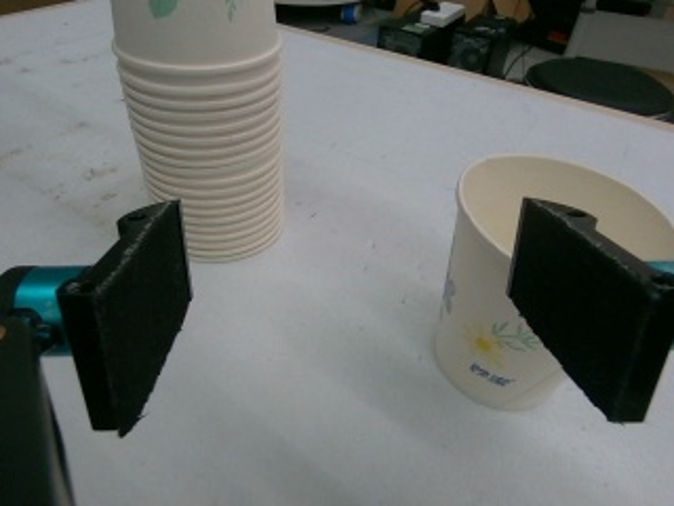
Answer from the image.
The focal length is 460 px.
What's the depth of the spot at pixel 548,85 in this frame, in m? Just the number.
1.035
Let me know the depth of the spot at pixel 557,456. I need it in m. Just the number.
0.175
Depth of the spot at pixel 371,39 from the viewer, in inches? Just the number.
103.6
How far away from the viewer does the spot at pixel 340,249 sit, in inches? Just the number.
9.9
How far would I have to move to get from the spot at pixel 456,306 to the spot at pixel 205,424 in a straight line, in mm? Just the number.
105
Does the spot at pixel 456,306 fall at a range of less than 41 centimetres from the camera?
yep
